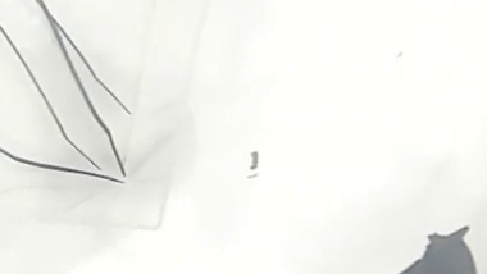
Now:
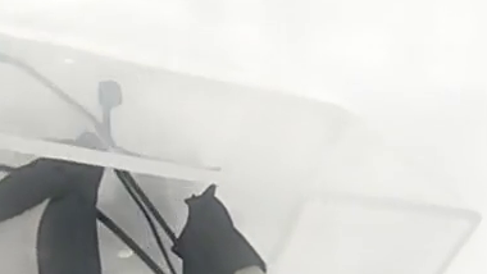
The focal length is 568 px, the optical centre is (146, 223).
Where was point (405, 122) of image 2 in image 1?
out of view
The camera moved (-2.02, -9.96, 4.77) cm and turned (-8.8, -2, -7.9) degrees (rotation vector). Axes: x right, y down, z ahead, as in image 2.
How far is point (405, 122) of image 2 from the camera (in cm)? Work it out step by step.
Match in image 1: out of view, so can't triangulate
Depth by eye ≈ 14.0 cm
